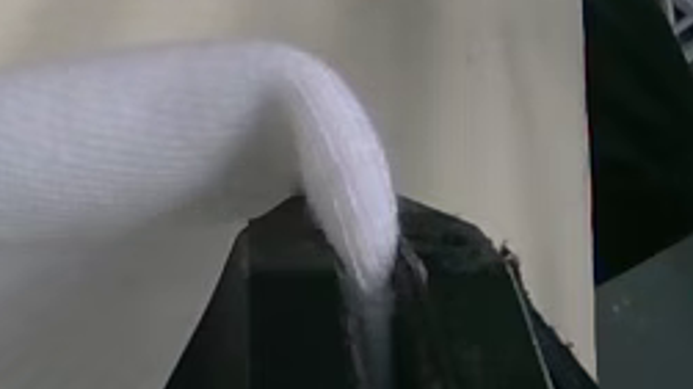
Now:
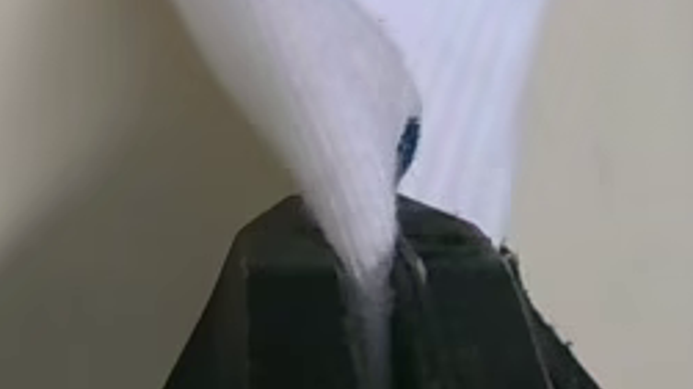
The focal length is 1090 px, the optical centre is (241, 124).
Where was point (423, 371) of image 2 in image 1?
on the gripper
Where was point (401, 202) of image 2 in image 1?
on the gripper
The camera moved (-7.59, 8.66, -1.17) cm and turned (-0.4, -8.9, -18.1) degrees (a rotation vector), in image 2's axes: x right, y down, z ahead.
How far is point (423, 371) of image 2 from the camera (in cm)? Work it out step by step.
In image 1: it moves with the camera, so can't triangulate
Depth by eye ~ 6.8 cm
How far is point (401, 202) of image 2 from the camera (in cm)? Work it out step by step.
In image 1: it moves with the camera, so can't triangulate
Depth by eye ~ 8.5 cm
